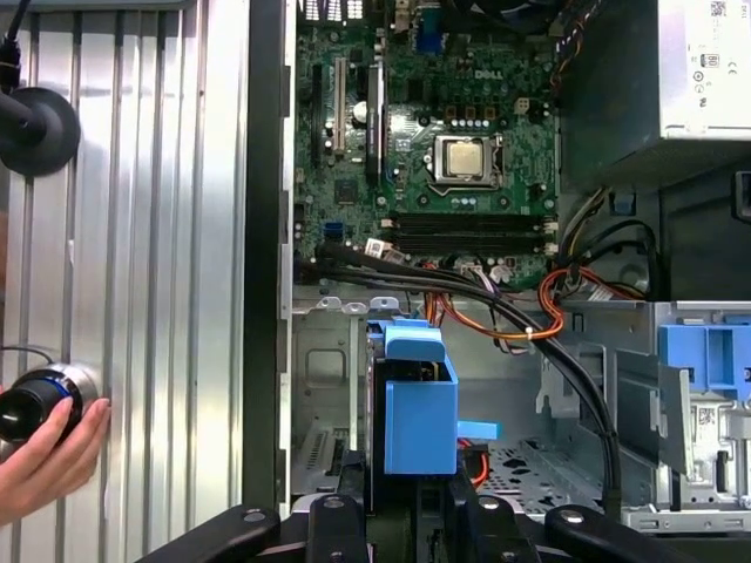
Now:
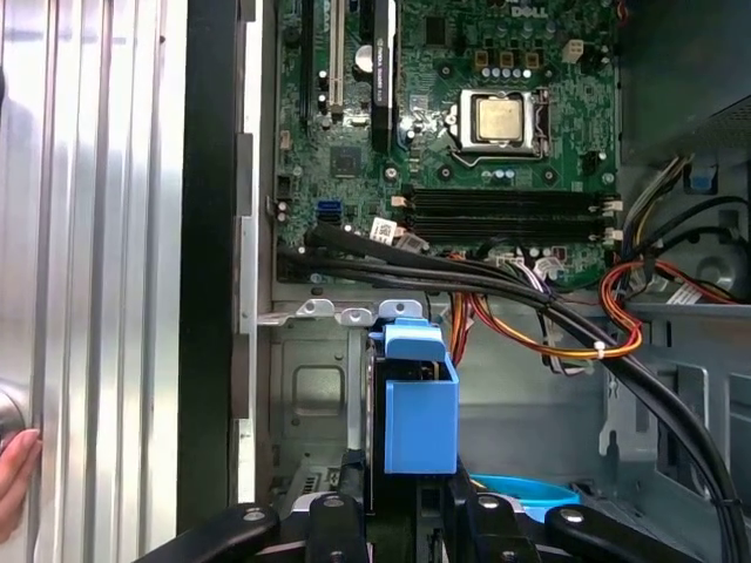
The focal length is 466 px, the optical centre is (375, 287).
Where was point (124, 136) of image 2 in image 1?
[173, 169]
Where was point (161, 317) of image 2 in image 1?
[202, 311]
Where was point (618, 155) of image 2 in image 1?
[558, 185]
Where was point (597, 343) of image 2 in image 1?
[528, 328]
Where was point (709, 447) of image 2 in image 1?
[598, 399]
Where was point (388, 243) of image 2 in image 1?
[379, 256]
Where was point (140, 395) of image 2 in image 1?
[186, 373]
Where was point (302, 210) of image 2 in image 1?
[312, 229]
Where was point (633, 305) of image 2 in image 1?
[565, 302]
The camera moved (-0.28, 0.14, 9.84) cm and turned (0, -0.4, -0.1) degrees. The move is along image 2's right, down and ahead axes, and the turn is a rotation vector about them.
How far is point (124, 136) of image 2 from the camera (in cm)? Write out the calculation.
Match in image 1: (173, 169)
Lens distortion: small
With the camera's turn undone = (173, 169) rotated by (0, 0.4, 0.1) degrees = (177, 169)
Disparity in x = 177 - 124 = 53 px
Pixels from centre = 177 - 375 = -198 px
Depth = (focal length * move right - pixels from centre * move ahead) / disparity = (466 * (-0.28) - (-198) * 9.84) / 53 = (-130.48 - (-1948.32)) / 53 = 1817.84 / 53 = 34.3 cm
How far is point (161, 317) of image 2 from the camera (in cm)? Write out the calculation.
Match in image 1: (202, 311)
Lens distortion: small
With the camera's turn undone = (202, 311) rotated by (0, 0.4, 0.1) degrees = (206, 311)
Disparity in x = 206 - 161 = 45 px
Pixels from centre = 206 - 375 = -169 px
Depth = (focal length * move right - pixels from centre * move ahead) / disparity = (466 * (-0.28) - (-169) * 9.84) / 45 = (-130.48 - (-1662.96)) / 45 = 1532.48 / 45 = 34.1 cm
